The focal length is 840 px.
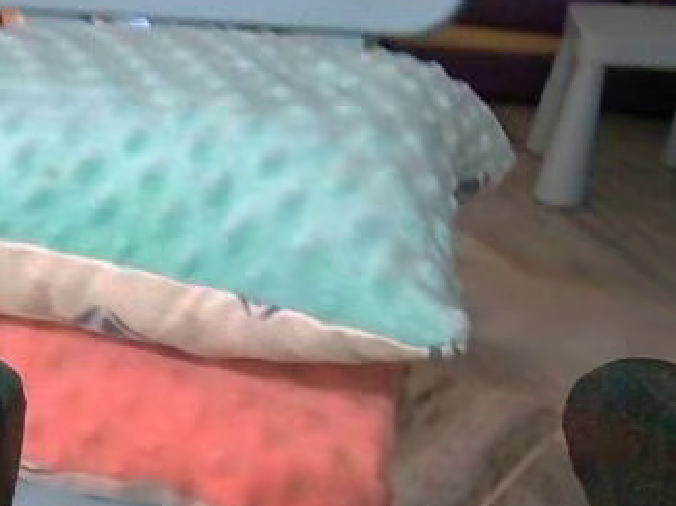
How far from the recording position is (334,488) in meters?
0.321

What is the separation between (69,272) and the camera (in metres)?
0.311

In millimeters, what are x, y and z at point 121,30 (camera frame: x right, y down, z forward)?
(-132, -135, 512)

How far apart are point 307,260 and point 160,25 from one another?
30.5 centimetres

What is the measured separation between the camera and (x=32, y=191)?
316 mm

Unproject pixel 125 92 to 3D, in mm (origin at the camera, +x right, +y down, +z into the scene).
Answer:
(-88, -66, 348)

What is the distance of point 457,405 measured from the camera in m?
0.997

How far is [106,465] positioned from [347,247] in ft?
0.480

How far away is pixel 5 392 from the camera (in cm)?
9.1

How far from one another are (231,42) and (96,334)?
0.643 feet

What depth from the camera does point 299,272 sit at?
285mm

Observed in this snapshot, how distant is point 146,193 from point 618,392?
0.778 ft

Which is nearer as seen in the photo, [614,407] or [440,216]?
[614,407]

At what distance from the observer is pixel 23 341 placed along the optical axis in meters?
0.346

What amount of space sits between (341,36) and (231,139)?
9.37 inches

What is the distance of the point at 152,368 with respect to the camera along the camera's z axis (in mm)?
336

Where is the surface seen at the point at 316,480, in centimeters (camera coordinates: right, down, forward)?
(-0.9, 8.7, 32.1)

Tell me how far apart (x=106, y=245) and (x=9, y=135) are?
0.237 ft

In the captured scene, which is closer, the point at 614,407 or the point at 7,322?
the point at 614,407

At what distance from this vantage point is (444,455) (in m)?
0.921
